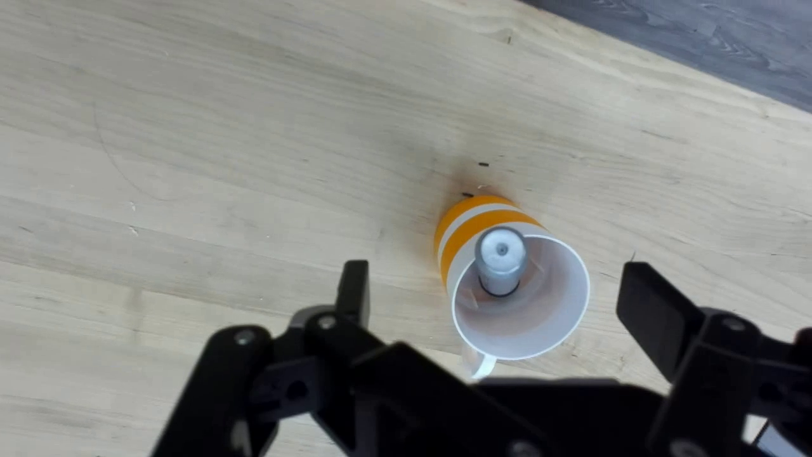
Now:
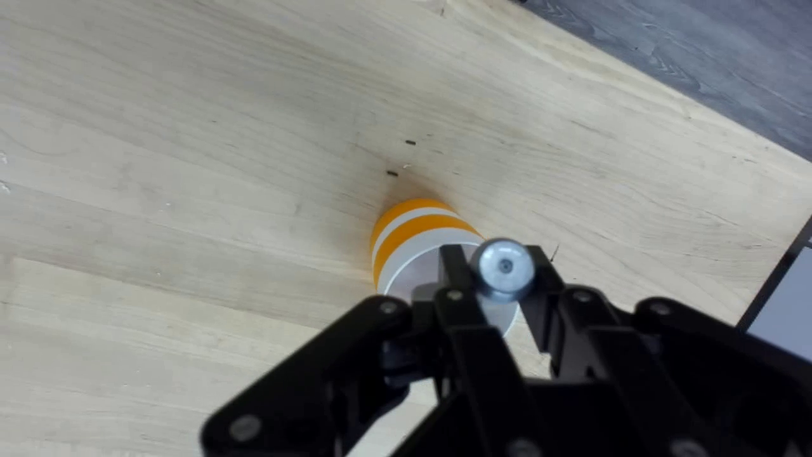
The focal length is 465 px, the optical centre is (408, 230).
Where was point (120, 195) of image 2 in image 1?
[228, 232]
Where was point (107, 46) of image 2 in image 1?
[214, 103]
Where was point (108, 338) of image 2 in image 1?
hidden
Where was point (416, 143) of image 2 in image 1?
[489, 165]
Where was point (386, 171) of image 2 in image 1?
[461, 193]
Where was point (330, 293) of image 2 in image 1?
[414, 309]
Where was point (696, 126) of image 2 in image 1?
[775, 124]
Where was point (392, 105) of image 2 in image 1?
[465, 131]
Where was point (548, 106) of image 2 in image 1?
[617, 119]
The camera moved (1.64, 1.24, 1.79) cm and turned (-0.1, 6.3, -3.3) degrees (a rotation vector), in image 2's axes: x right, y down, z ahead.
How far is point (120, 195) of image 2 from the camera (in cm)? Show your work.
Match in image 1: (228, 232)
Lens distortion: small
Corrected for the turn = (228, 232) rotated by (0.1, -6.3, 3.3) degrees = (167, 219)
Disparity in x = 167 − 120 = 47 px
Pixels from centre = 167 − 408 = -241 px
Depth = (focal length × move right − pixels from centre × move ahead) / disparity = (465 × 1.64 − (-241) × 1.79) / 47 = (762.6 − (-431.39)) / 47 = 1193.99 / 47 = 25.4 cm
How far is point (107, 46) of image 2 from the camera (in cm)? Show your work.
Match in image 1: (214, 103)
Lens distortion: small
Corrected for the turn = (214, 103) rotated by (0.1, -6.3, 3.3) degrees = (159, 82)
Disparity in x = 159 − 107 = 52 px
Pixels from centre = 159 − 408 = -249 px
Depth = (focal length × move right − pixels from centre × move ahead) / disparity = (465 × 1.64 − (-249) × 1.79) / 52 = (762.6 − (-445.71)) / 52 = 1208.31 / 52 = 23.2 cm
